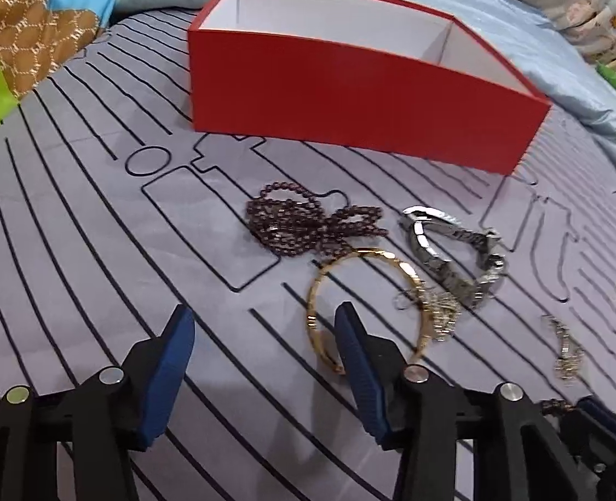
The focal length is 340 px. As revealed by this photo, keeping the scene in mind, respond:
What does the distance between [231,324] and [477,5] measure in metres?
0.882

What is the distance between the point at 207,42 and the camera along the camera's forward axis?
0.448 ft

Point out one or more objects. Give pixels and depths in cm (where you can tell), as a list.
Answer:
- grey striped bedsheet (55, 283): 11.6 cm
- purple bead string (306, 222)
- silver watch (454, 250): 16.7 cm
- open red box (345, 102): 17.0 cm
- sparkly earring (438, 310): 14.5 cm
- gold bangle (367, 254)

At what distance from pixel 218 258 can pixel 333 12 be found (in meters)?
0.273

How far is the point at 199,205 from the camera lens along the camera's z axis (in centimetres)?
15.4

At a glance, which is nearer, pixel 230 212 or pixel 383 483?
pixel 383 483

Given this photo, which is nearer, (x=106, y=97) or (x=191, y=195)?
(x=191, y=195)

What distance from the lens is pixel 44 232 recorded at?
127 millimetres

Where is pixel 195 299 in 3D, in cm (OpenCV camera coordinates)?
(-4.4, 2.0, 12.8)

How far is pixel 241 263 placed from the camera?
0.141 meters

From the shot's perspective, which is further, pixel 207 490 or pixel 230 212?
pixel 230 212

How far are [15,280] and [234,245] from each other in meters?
0.107

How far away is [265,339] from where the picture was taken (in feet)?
0.411

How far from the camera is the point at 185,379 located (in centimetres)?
11.1

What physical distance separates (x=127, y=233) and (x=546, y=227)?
0.837 ft

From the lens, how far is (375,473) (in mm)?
103

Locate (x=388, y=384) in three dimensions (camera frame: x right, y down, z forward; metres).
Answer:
(0.021, 0.034, 0.080)

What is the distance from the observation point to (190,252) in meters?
0.139
